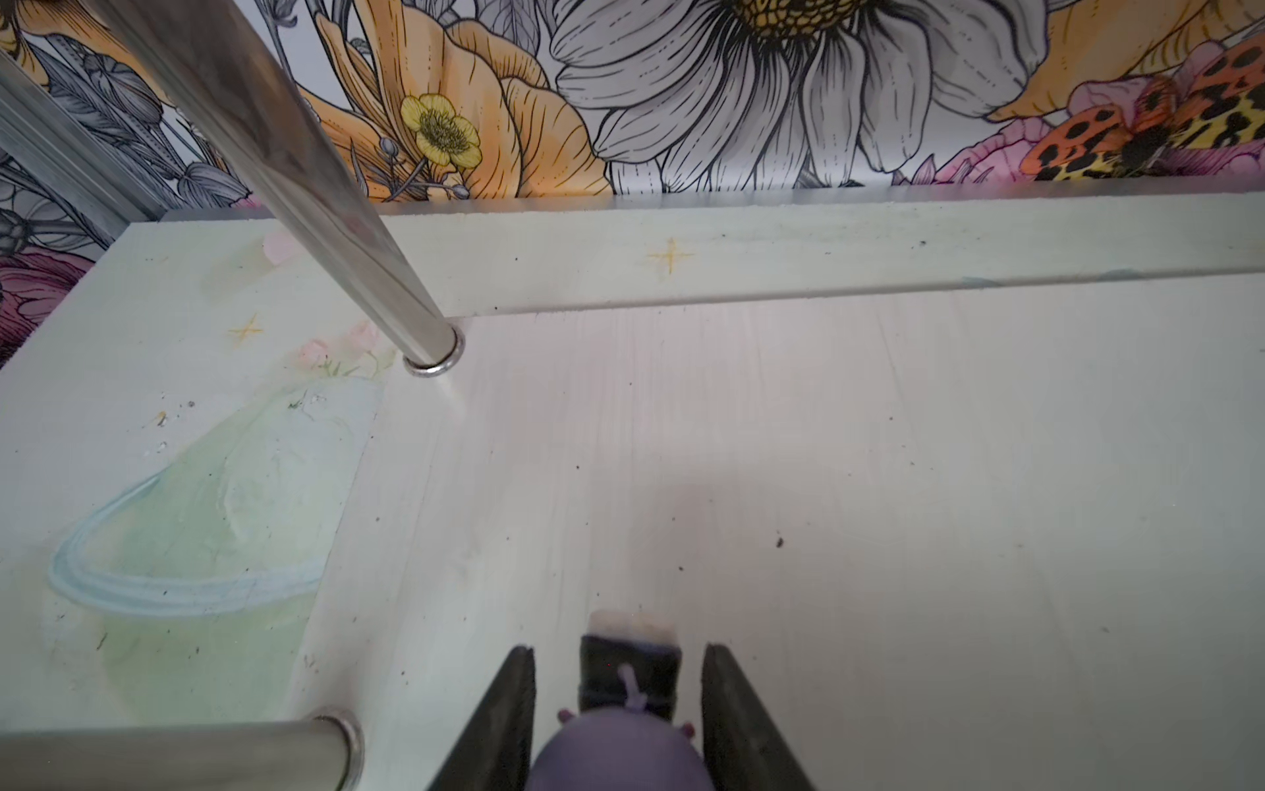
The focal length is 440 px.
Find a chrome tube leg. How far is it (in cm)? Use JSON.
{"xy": [199, 47], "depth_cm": 11.3}
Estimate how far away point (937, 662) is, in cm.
13.9
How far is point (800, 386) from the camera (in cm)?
19.0
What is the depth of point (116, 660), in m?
0.233
